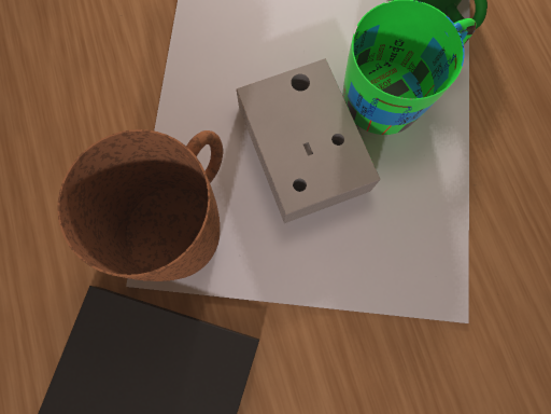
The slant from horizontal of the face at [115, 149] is 89 deg.
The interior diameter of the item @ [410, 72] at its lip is 9 cm.
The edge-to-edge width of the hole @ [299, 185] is 1 cm.
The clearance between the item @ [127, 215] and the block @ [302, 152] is 3 cm.
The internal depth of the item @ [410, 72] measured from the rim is 8 cm.
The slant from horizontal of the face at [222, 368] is 0 deg.
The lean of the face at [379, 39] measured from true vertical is 4 deg.
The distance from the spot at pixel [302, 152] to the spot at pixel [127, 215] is 16 cm.
